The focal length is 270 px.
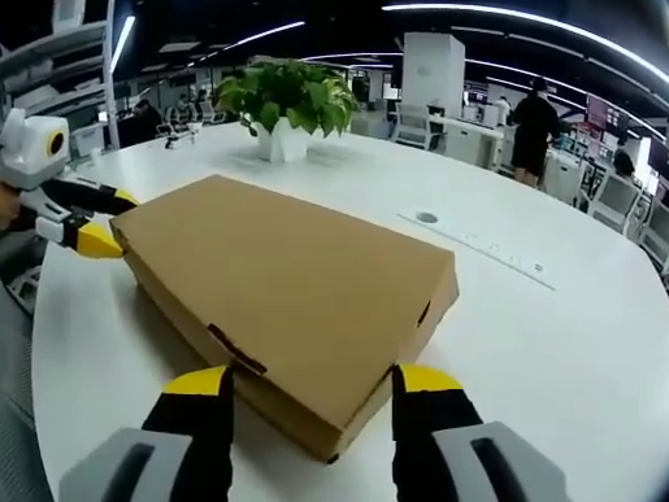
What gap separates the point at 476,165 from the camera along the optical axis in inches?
104.46

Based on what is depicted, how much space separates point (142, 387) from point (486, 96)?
284.63 inches

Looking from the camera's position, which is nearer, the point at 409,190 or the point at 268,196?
the point at 268,196

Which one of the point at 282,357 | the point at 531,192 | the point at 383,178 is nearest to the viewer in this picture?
the point at 282,357

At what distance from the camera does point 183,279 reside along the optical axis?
14.9 cm

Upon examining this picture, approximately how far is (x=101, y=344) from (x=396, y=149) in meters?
0.993

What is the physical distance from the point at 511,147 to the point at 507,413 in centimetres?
288.8

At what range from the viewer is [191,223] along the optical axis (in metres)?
0.204

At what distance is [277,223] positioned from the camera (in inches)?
7.99

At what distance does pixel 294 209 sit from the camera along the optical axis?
22.1 cm

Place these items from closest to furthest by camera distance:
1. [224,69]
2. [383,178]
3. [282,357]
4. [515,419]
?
[282,357]
[515,419]
[383,178]
[224,69]

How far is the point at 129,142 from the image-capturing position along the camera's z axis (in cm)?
217.4

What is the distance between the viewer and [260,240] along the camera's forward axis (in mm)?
183

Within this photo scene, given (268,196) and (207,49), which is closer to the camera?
(268,196)

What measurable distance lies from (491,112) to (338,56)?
12.326 feet

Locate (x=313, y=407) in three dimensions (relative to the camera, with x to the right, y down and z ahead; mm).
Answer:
(-7, 58, 89)

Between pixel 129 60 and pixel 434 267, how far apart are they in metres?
7.534

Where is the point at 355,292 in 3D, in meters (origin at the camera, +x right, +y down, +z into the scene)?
(0.011, 0.022, 0.144)

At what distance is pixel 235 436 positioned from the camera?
5.91 inches

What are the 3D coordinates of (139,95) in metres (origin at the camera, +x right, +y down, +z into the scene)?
(-4.444, -3.693, 4.403)

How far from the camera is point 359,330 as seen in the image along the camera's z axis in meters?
0.123

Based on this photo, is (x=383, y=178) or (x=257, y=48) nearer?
(x=383, y=178)

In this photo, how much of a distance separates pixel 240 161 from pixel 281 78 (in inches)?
11.01
